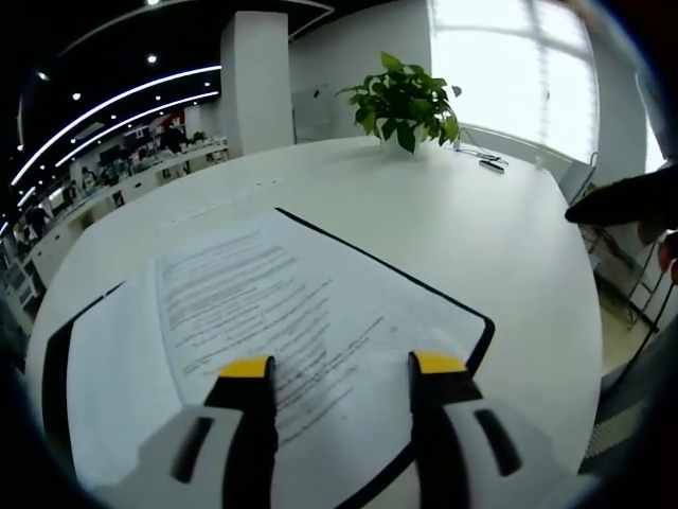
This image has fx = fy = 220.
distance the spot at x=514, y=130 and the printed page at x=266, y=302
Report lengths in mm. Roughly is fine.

2345 millimetres.

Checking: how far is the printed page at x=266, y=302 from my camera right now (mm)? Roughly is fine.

160 millimetres.

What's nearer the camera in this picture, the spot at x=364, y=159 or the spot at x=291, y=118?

The spot at x=364, y=159.

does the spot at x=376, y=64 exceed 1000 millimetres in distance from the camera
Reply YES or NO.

YES.

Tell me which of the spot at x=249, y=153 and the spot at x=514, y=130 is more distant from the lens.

The spot at x=249, y=153.

